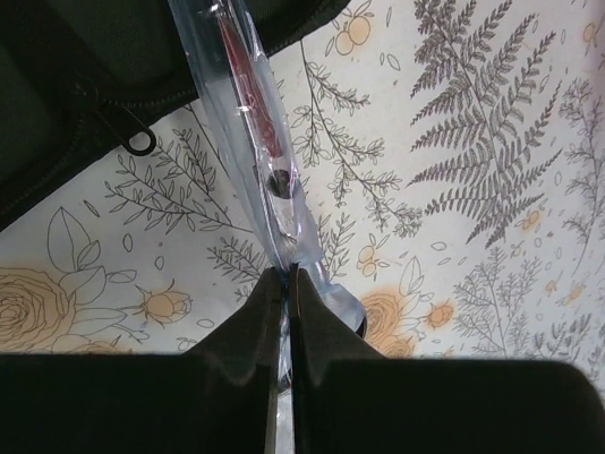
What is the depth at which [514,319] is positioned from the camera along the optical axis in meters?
0.325

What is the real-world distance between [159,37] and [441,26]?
0.117m

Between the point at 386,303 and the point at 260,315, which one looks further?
the point at 386,303

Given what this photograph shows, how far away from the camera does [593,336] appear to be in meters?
0.408

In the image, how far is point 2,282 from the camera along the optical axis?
5.86 inches

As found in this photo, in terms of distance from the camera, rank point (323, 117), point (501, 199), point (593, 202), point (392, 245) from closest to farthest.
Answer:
point (323, 117)
point (392, 245)
point (501, 199)
point (593, 202)

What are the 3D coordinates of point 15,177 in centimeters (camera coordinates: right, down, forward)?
(-8.7, -1.5, 13.1)

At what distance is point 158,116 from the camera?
139mm

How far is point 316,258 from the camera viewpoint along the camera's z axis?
0.150 metres

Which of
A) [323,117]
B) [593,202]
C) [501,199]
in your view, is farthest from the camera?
[593,202]

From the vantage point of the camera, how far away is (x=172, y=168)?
6.24 inches

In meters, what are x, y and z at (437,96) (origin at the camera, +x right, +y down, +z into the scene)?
(0.061, -0.058, 0.200)

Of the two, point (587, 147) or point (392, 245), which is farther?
point (587, 147)

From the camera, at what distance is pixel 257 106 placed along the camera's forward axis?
12.7cm

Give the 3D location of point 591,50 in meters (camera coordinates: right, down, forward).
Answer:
(0.151, -0.092, 0.233)

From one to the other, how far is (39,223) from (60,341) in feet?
0.168

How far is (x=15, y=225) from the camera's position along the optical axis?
0.468ft

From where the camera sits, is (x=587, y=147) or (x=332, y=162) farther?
(x=587, y=147)

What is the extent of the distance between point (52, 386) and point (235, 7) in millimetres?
113

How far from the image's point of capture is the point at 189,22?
0.121 m

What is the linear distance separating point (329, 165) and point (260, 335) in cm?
11.4

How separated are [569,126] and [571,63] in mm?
37

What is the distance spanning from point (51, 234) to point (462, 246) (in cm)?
20.8
